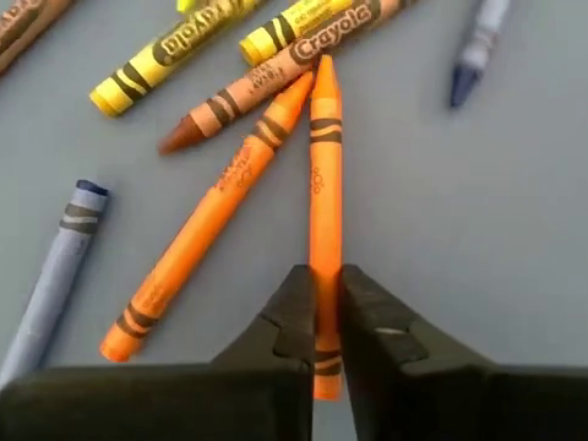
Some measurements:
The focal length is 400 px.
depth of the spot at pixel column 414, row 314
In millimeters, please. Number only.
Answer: 74
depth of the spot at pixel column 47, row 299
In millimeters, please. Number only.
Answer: 103
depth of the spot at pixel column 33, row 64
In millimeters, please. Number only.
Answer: 110
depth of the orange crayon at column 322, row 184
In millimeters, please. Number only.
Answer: 105
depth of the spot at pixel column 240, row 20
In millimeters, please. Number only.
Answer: 113
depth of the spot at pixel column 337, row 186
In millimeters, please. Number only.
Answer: 106
